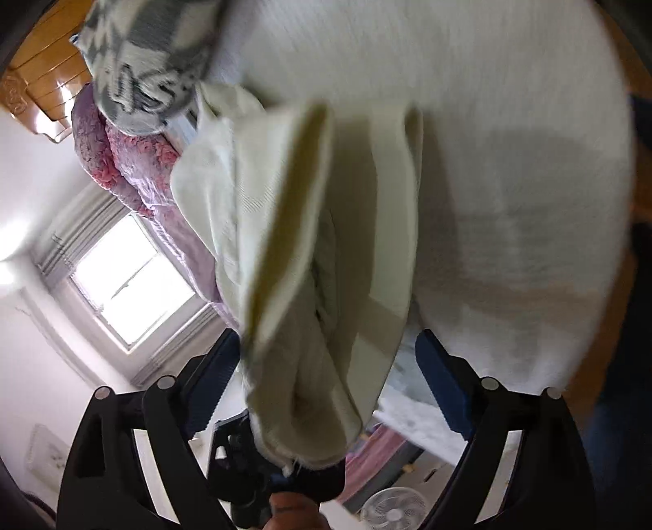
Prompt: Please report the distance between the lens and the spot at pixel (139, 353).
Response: 2.72 meters

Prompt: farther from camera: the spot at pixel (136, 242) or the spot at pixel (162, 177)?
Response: the spot at pixel (136, 242)

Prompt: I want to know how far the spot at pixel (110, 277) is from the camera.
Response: 2.42 meters

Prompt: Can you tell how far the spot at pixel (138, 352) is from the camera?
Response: 2.70 meters

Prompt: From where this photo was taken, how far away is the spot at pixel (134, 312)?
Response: 2.71 meters

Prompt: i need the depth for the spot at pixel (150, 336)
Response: 2.84 meters

